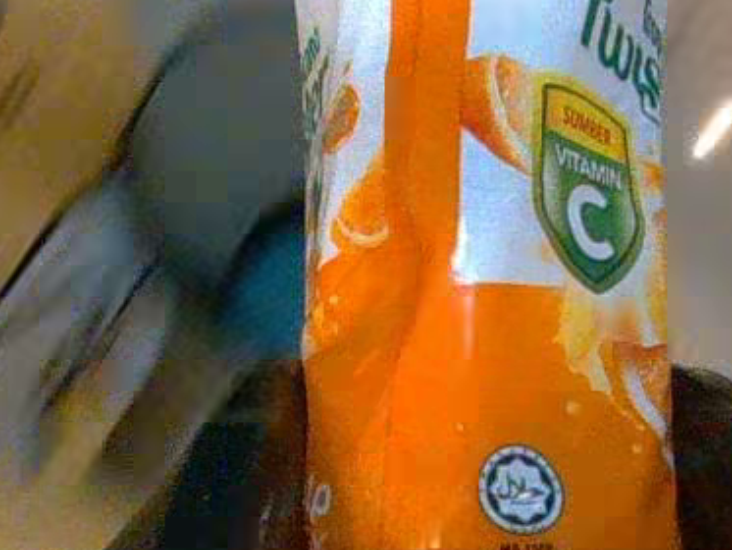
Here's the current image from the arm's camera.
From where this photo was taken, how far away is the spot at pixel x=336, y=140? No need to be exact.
About 9cm
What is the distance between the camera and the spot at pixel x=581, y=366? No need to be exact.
About 8cm
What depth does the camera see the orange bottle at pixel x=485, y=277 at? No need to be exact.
About 8cm
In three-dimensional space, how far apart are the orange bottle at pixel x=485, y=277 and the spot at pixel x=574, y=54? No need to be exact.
About 3cm
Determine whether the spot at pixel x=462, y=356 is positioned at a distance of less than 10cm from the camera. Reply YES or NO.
YES
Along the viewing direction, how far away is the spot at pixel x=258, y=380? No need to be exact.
About 9cm
